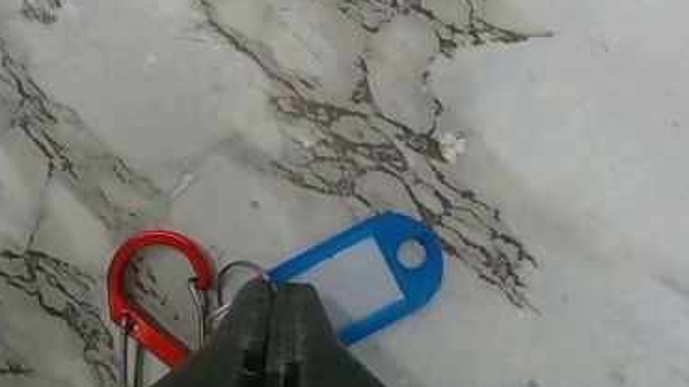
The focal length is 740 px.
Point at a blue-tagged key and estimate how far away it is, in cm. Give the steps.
Pixel: (408, 246)
Endpoints: (341, 233), (388, 324)
Apparent span = √((388 - 341)² + (324 - 233)²) = 102 px
Physical span ≈ 2.2 cm
Distance from the camera = focal length · physical span / apparent span = 740 · 2.2 / 102 = 16.0 cm
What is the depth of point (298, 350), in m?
0.103
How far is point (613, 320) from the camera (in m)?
0.154
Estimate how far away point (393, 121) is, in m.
0.159
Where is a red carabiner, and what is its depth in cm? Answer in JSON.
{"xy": [144, 330], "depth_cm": 15.8}
